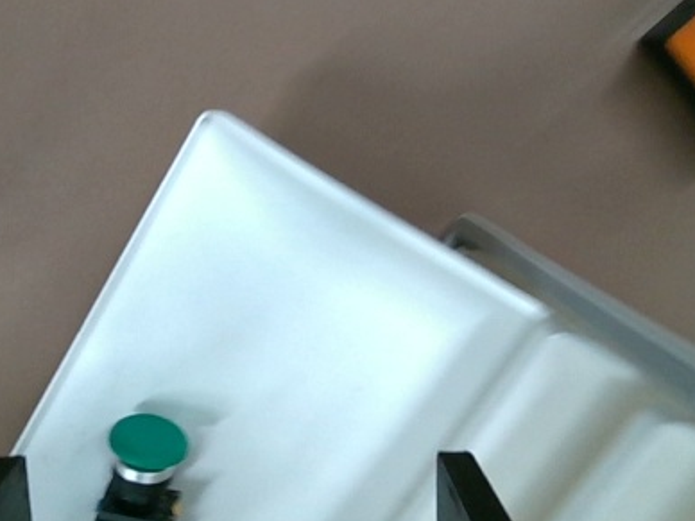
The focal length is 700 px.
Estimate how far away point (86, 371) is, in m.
0.33
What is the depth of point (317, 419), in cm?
34.4
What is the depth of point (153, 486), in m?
0.32
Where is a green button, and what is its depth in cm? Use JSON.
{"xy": [149, 443], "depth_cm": 31.9}
